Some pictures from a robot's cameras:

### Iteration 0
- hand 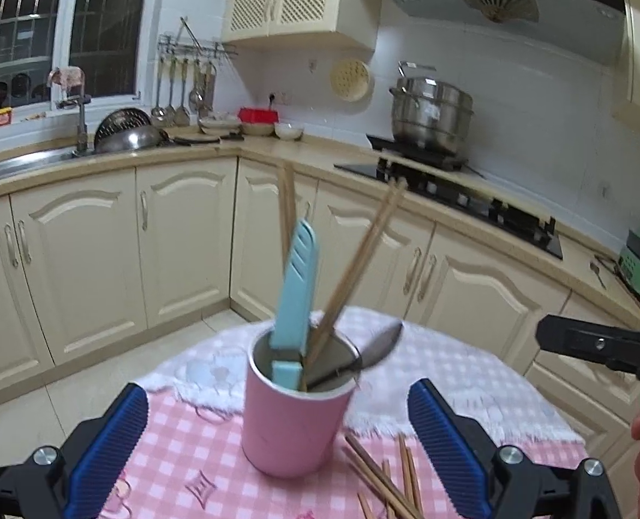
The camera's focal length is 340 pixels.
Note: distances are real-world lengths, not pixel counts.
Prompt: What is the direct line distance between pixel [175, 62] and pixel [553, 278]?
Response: 177.1 centimetres


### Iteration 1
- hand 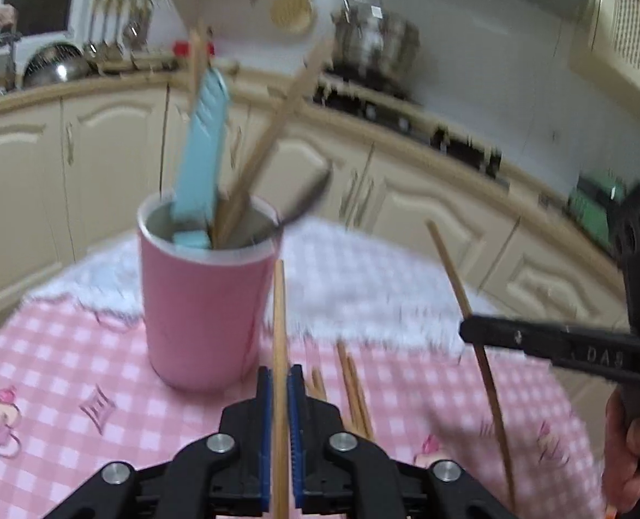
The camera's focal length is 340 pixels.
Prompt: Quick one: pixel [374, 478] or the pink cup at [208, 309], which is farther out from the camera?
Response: the pink cup at [208, 309]

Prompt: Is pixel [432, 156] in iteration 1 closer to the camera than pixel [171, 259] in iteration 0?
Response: yes

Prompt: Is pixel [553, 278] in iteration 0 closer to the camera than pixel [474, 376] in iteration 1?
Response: no

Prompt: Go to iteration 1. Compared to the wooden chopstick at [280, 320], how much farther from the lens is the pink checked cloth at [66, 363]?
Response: 3.2 centimetres

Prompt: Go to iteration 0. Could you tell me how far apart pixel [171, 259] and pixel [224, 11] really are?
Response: 138.9 centimetres

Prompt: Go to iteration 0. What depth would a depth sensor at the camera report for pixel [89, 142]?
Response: 113.0 centimetres

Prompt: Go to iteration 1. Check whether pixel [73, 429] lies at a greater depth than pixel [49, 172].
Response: no

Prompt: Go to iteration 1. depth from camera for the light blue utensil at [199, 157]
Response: 18.8 centimetres

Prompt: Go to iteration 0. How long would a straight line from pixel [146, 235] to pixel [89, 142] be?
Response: 56.9 centimetres

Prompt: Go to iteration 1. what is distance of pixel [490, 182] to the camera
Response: 73.8 centimetres

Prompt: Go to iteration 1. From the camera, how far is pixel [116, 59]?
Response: 121.1 centimetres

